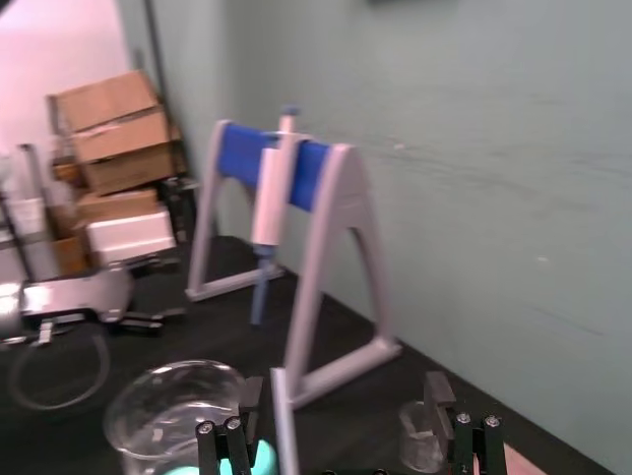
How far from the camera would you say the spot at (155, 380) is?
Answer:
approx. 0.32 m
Tell which is farther away: the spot at (604, 272) or the spot at (89, 159).
Answer:
the spot at (89, 159)
which is deeper the spot at (250, 113) or the spot at (61, 68)
Answer:
the spot at (61, 68)
Along the viewing direction, how far away is the spot at (590, 462)?
Answer:
approx. 0.36 m
Can you tell how far the spot at (241, 105) is from the camera?
Answer:
approx. 1.32 m
